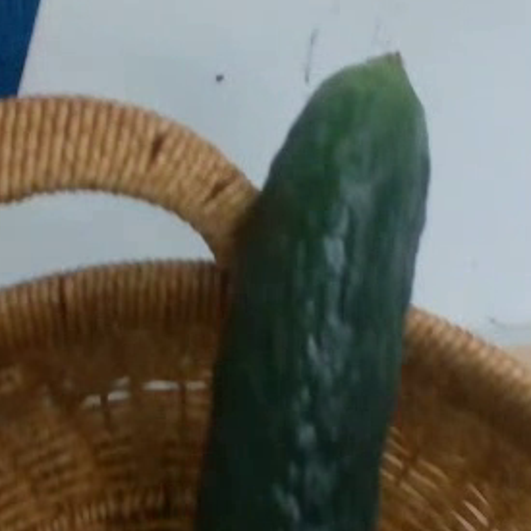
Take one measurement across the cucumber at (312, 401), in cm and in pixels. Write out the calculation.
Actual size ≈ 3.7 cm
Endpoints: (212, 388), (392, 412)
Size in pixels = sqrt((392 - 212)^2 + (412 - 388)^2) = 182 px
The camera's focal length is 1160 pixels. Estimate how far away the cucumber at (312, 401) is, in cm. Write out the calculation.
Depth = focal length * actual size / size in pixels = 1160 * 3.7 / 182 = 23.6 cm
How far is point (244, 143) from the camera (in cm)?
40.1
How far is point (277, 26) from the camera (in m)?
0.415
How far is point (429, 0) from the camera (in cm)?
41.0
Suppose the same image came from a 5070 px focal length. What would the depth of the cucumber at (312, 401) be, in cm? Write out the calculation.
Depth = focal length * actual size / size in pixels = 5070 * 3.7 / 182 = 103.1 cm
